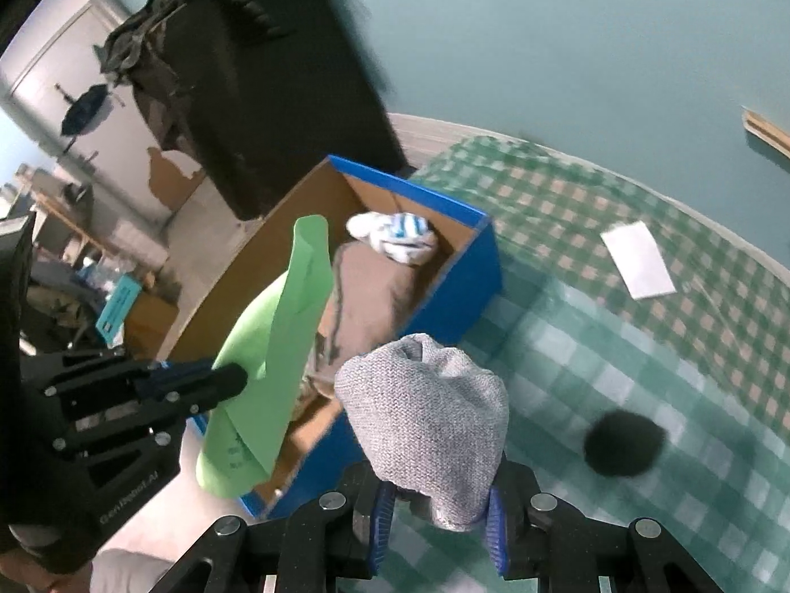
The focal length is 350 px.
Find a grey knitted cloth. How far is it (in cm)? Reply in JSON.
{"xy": [429, 418], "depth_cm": 8.9}
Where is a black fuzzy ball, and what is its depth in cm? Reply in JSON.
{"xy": [623, 443], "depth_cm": 23.9}
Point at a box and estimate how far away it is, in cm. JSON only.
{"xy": [469, 264], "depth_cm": 27.1}
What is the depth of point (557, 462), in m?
0.29
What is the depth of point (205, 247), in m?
1.71
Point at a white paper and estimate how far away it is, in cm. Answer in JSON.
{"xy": [637, 258], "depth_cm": 65.7}
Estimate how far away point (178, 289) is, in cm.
165.2
